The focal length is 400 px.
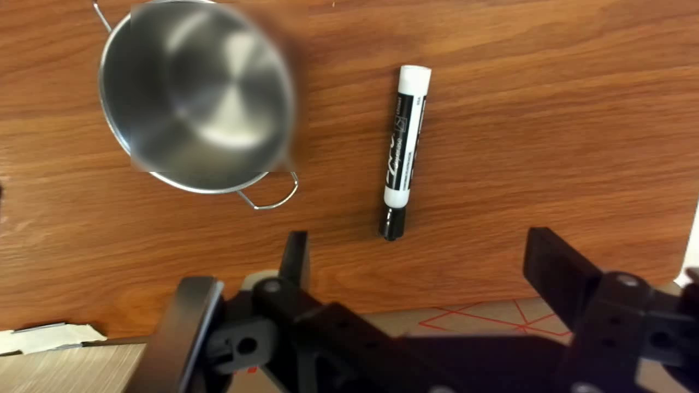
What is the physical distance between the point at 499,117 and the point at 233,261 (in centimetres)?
22.5

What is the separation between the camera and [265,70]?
0.252 metres

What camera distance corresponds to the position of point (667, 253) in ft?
1.010

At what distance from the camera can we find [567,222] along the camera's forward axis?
297 mm

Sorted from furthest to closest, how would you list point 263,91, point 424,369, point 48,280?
1. point 48,280
2. point 263,91
3. point 424,369

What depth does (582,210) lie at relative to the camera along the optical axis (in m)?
0.292

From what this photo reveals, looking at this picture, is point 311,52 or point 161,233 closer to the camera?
point 311,52

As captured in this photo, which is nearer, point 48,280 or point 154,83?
point 154,83

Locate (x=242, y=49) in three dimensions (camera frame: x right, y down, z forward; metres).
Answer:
(-0.067, -0.091, 0.246)

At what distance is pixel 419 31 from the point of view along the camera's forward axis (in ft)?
0.799

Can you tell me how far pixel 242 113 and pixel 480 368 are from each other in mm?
225

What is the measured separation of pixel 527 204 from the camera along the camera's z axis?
0.955 feet

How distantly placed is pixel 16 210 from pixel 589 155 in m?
0.422

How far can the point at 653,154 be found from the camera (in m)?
0.272

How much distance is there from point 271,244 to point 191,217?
6.4cm

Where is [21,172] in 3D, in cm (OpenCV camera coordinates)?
(-24.1, -1.9, 29.3)

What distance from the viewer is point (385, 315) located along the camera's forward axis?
33.7 centimetres

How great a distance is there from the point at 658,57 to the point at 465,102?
0.385ft

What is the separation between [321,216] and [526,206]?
0.150 m

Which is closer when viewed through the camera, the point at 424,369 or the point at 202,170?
the point at 424,369

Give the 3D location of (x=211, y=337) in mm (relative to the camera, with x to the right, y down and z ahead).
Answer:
(-35, 34, 99)

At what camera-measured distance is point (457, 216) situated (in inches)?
11.67

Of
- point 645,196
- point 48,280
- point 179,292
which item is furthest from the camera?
point 48,280
